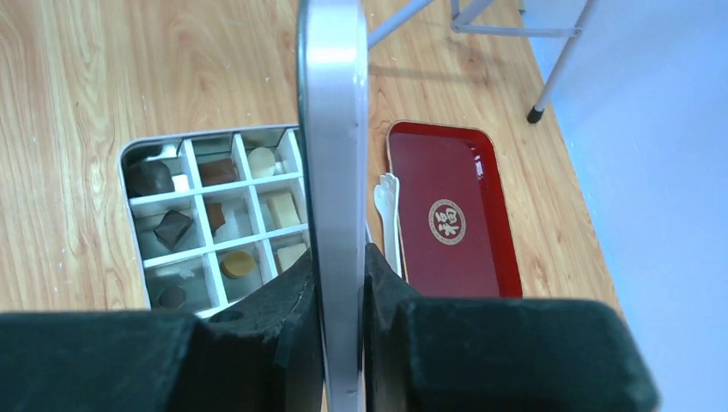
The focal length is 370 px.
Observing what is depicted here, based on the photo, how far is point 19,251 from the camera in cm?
26.8

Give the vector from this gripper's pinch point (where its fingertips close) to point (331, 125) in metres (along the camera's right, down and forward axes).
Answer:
(0.000, -0.035, -0.071)

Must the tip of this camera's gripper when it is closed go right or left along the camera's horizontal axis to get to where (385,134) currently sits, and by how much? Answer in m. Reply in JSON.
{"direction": "right", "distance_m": 0.036}

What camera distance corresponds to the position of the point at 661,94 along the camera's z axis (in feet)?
1.60

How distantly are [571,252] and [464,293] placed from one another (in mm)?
217

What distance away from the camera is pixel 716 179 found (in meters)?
0.45

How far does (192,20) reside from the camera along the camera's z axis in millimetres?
370

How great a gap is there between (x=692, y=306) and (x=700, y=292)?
0.02 meters

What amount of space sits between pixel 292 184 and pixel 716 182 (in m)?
0.51

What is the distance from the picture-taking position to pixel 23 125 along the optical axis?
287 millimetres

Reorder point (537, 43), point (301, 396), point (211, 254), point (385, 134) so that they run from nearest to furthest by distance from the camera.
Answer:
1. point (301, 396)
2. point (211, 254)
3. point (385, 134)
4. point (537, 43)

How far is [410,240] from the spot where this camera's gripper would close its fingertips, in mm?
279

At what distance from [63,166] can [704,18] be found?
69.8cm

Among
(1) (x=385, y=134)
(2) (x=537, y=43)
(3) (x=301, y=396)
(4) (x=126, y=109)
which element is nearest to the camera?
(3) (x=301, y=396)

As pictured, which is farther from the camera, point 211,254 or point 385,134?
point 385,134

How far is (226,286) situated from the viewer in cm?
31.2

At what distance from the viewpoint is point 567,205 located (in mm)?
561

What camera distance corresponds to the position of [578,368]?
0.100 feet

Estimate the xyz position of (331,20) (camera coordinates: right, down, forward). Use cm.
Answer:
(-0.6, -3.6, 7.2)

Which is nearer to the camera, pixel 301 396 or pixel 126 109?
pixel 301 396

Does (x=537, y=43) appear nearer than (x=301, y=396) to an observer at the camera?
No

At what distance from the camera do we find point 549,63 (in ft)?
2.01

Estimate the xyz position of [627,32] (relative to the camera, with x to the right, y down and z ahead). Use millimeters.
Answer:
(375, -241, 512)

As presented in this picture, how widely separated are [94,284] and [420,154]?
1.153ft

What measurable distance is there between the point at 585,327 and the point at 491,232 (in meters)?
0.47

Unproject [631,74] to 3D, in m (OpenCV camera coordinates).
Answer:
(0.383, -0.183, 0.514)

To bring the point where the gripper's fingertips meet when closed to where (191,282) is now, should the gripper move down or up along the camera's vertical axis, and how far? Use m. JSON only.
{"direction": "down", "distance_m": 0.048}
